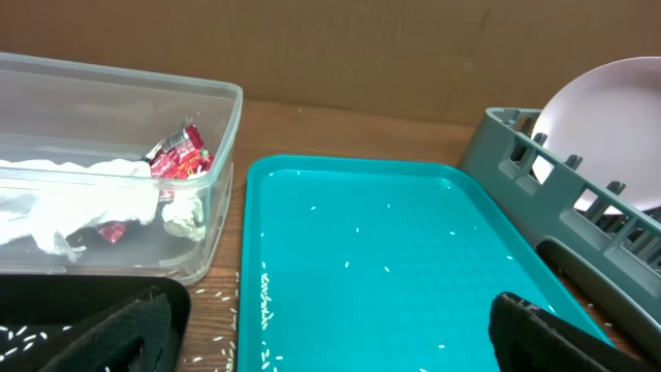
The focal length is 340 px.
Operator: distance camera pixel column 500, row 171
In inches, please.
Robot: The camera is 17.5 in from pixel column 500, row 171.
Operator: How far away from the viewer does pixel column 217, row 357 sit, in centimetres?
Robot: It's 23.2 cm away.
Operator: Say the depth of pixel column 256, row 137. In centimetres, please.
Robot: About 48.6 cm from the camera.
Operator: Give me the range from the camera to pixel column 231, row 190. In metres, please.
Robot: Its depth is about 0.383 m.
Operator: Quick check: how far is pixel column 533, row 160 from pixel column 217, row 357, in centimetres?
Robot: Looks like 39.4 cm.
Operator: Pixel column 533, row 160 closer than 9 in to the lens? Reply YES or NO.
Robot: NO
